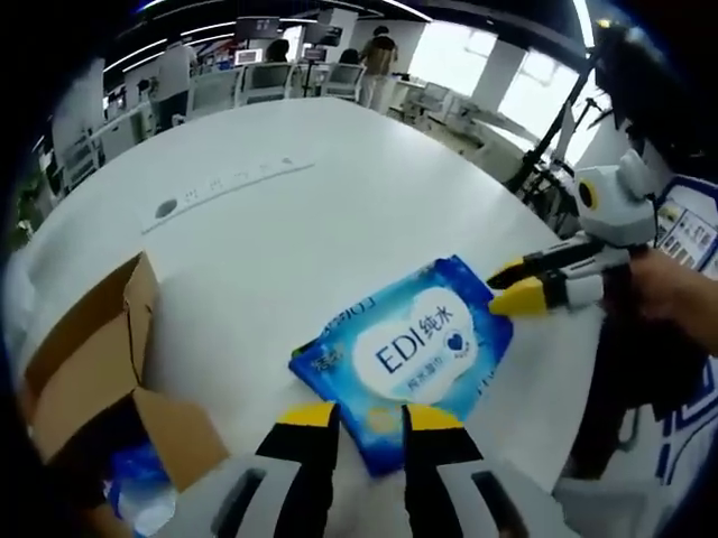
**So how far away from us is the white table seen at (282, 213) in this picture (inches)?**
10.5 inches

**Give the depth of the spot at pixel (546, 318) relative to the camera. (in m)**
0.278 metres

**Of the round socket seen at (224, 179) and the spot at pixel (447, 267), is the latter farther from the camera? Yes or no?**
no

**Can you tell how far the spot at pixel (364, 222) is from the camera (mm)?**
287 millimetres

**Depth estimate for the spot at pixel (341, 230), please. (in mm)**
270 millimetres

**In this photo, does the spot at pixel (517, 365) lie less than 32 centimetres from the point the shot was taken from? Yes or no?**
yes

